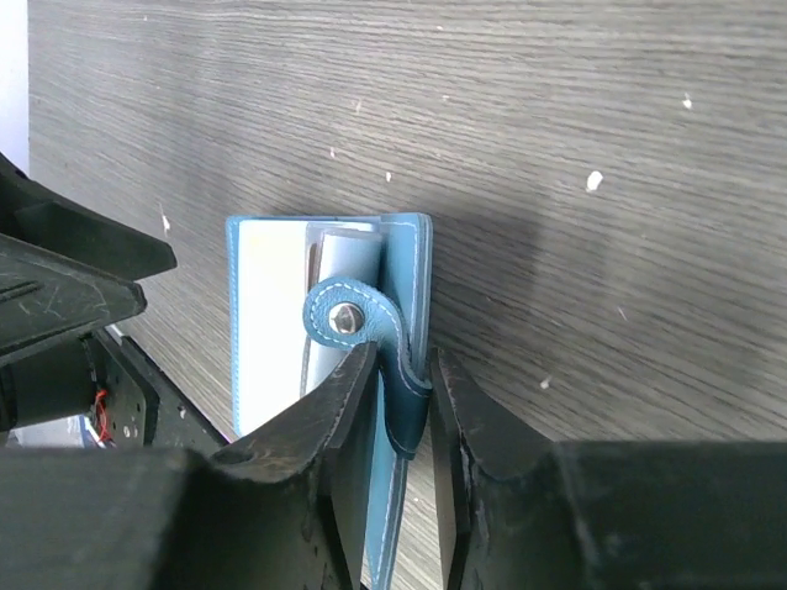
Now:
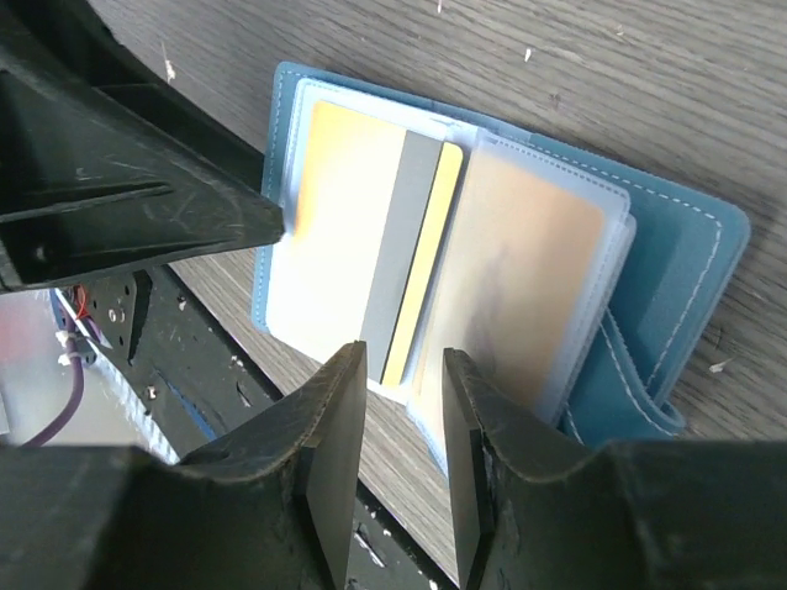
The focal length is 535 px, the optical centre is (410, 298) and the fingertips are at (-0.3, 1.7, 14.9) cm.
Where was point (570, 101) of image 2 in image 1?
[417, 204]
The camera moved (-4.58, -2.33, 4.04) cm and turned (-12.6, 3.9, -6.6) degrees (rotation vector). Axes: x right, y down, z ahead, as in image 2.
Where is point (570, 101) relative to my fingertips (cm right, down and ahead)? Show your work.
Match in image 1: (417, 204)
Lens distortion: small
Without the rotation = (417, 204) rotated by (12.6, -3.9, 6.6) degrees = (398, 75)
Disparity in x = 398 − 570 = -172 px
Pixels from centre = 398 − 410 = -12 px
Depth = (focal length × move right − pixels from centre × move ahead) ÷ disparity = (535 × (-4.58) − (-12) × 4.04) ÷ (-172) = (-2450.3 − (-48.48)) ÷ (-172) = -2401.82 ÷ (-172) = 14.0 cm
Right of the camera = (x − centre x) × depth ÷ focal length = (570 − 410) × 14.0 ÷ 535 = 4.2 cm
Down from the camera = (y − centre y) × depth ÷ focal length = (101 − 298) × 14.0 ÷ 535 = -5.2 cm
From the fingertips = (right, down, depth) − fingertips = (4.2, -5.2, 14.0) − (-0.3, 1.7, 14.9) = (4.5, -6.9, -0.9) cm
Between the fingers? no
